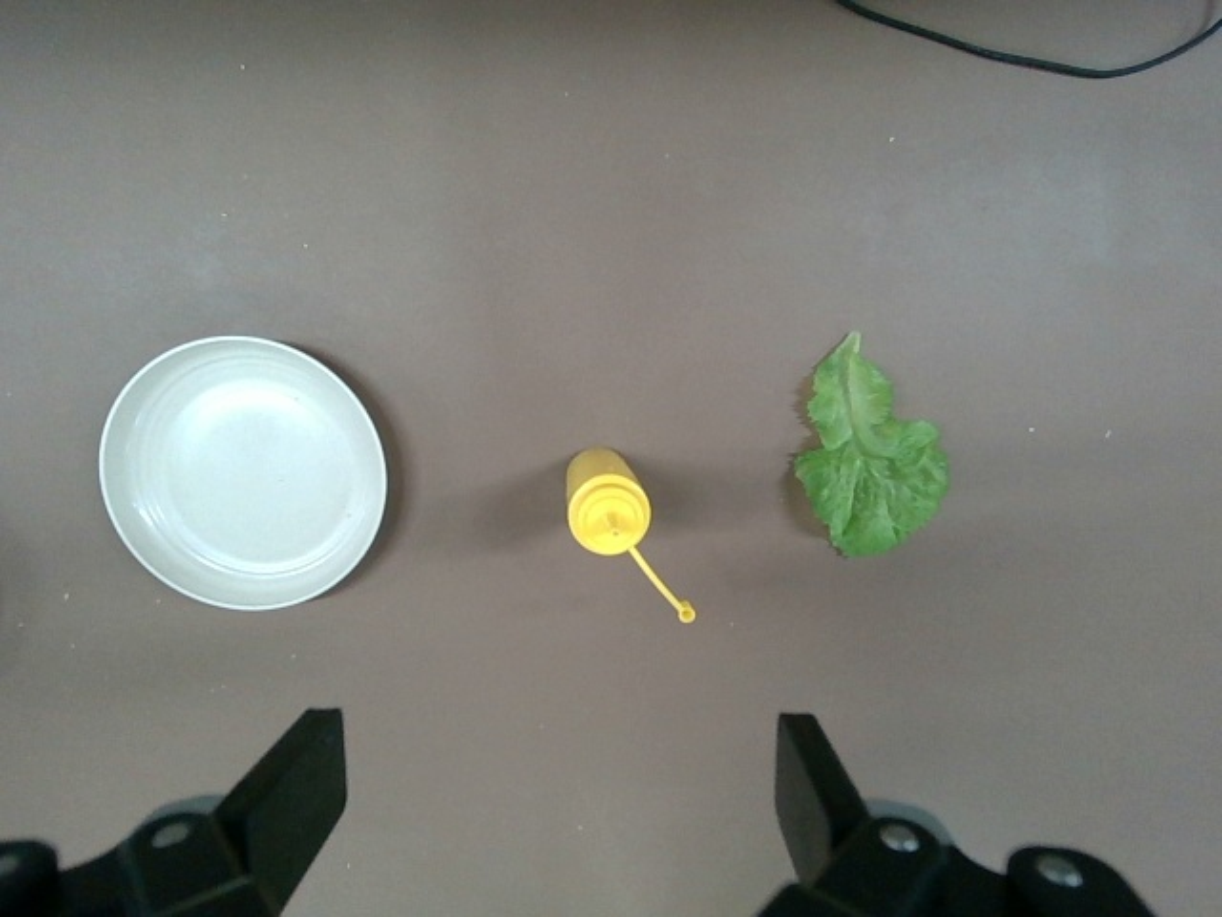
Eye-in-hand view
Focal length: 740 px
Query: When passing the yellow squeeze bottle at (608, 505) over to the leaf, does the object travel rightward in the photo?
Result: yes
Query: Would sliding the leaf leftward in the image start closing the horizontal gap to the yellow squeeze bottle at (608, 505)?
Result: yes
